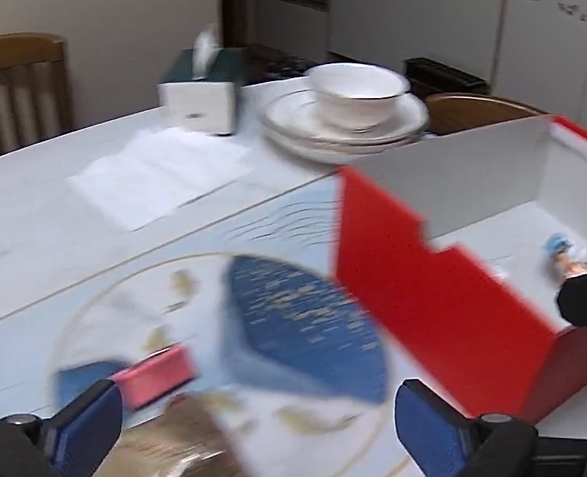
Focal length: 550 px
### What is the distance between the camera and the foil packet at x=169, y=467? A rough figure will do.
The foil packet at x=169, y=467 sits about 28 cm away.

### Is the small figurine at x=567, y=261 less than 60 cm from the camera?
Yes

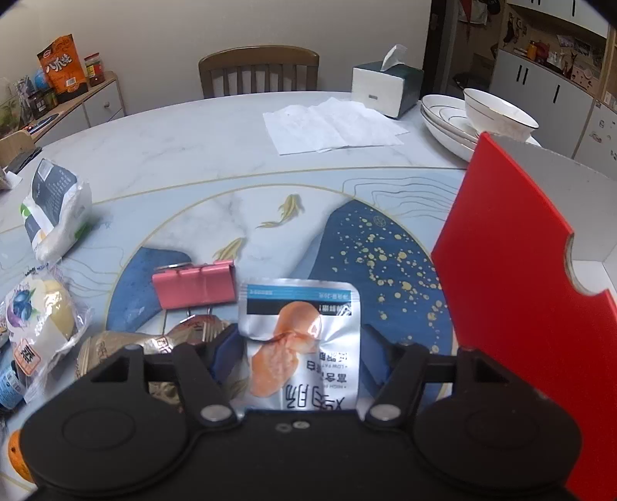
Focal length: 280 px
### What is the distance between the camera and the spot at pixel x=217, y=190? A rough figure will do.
The spot at pixel x=217, y=190 sits about 26 cm away.

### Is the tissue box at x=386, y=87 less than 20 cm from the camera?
No

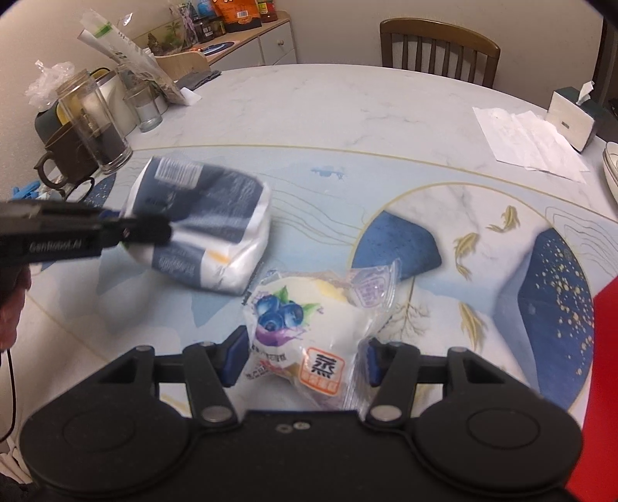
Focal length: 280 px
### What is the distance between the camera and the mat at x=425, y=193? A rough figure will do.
The mat at x=425, y=193 sits about 26 cm away.

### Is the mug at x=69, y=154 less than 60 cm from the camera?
Yes

